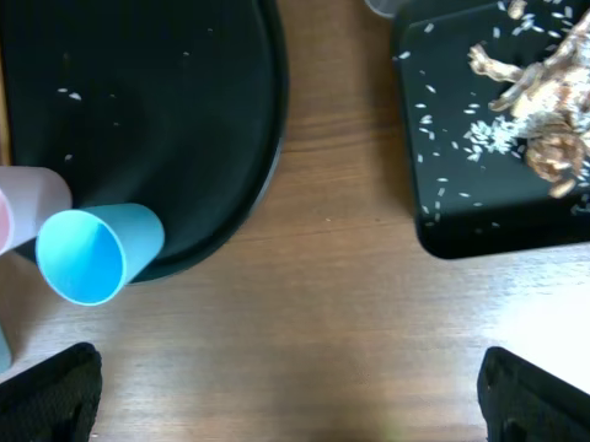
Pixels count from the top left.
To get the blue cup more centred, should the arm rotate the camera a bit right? no
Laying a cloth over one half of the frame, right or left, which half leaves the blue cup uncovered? right
